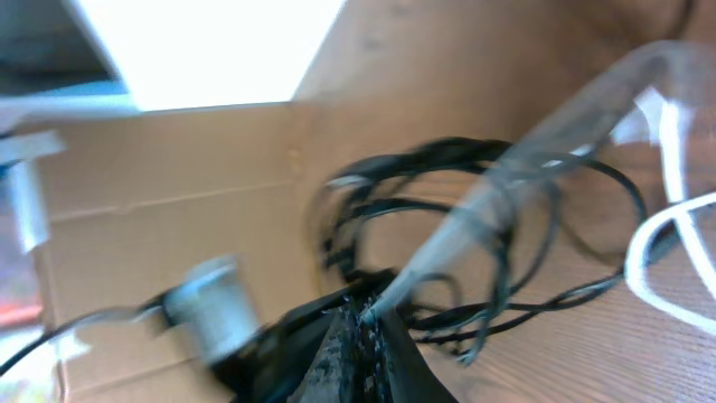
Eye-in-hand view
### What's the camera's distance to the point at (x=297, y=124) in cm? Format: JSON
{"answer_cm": 91.9}

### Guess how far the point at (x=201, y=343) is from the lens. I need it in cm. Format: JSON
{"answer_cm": 17.4}

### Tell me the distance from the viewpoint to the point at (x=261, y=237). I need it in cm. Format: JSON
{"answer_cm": 93.6}

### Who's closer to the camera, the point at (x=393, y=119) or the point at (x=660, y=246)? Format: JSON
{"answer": "point at (x=660, y=246)"}

